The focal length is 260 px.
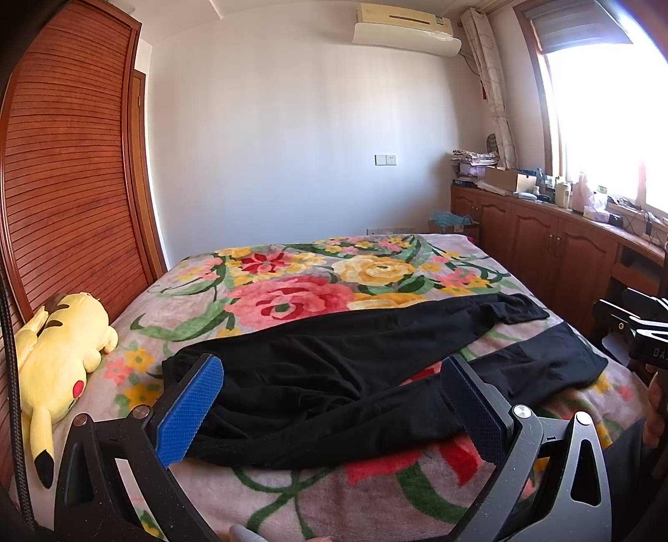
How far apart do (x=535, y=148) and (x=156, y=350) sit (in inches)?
89.66

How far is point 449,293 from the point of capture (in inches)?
26.90

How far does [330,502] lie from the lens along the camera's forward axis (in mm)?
238

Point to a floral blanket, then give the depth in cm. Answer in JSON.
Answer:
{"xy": [292, 292], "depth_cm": 75.8}

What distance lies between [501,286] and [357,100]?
1.63 metres

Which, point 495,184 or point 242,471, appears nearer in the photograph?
point 242,471

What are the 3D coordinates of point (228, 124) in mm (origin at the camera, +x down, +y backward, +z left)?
(-1155, -1524, 741)

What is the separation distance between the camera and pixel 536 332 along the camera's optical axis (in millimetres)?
470

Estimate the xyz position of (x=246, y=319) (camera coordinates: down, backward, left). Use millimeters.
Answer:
(87, -633, 213)

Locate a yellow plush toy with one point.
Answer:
[58, 355]

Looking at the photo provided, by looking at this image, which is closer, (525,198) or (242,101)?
(525,198)

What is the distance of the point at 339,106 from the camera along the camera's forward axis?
61.47 inches

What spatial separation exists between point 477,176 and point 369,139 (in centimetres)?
84.6

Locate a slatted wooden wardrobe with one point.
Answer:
[63,187]

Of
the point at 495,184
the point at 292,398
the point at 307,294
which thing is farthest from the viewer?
the point at 495,184

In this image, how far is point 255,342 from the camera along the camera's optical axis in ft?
1.81

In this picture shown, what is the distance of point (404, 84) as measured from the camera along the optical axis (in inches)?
59.33

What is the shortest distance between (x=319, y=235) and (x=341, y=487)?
1796mm

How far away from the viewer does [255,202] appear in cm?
179.0

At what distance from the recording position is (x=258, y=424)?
1.150 ft
